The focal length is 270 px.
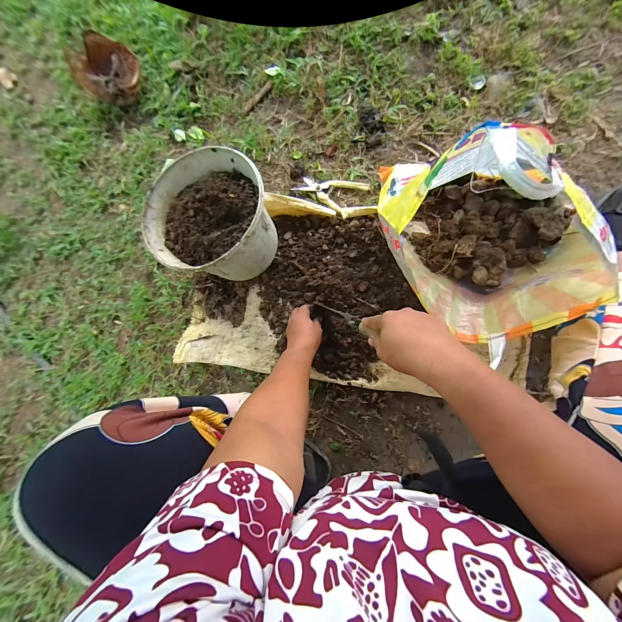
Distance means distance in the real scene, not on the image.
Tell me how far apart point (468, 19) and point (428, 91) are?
19.0cm

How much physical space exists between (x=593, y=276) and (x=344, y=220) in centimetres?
43.3

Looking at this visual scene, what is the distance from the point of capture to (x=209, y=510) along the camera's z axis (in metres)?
0.179

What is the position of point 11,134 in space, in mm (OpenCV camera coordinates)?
(-871, -512, 792)

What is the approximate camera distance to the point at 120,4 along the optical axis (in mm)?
790

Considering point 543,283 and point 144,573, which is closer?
point 144,573

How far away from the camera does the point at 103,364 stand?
658mm

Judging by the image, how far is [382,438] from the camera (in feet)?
1.858

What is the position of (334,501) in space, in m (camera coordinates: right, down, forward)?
(0.018, 0.148, 0.213)

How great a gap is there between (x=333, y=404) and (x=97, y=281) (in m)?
0.659

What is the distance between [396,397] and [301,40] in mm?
901

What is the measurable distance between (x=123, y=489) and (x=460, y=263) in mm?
614

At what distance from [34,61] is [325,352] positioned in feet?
4.007

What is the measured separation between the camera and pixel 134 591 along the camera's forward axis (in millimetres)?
130

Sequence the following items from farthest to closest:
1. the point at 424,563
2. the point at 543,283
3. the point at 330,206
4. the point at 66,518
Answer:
1. the point at 330,206
2. the point at 543,283
3. the point at 66,518
4. the point at 424,563

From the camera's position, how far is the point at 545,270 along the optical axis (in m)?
0.502

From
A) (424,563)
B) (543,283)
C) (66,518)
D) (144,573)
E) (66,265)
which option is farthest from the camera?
(66,265)

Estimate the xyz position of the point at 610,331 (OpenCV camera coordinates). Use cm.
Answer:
(39.7, 2.7, 36.2)

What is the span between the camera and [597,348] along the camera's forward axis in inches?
13.88

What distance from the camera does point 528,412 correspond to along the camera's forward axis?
0.229m

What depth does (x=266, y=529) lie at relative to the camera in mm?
183

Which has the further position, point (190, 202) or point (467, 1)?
point (467, 1)

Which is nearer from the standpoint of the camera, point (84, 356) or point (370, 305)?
point (370, 305)
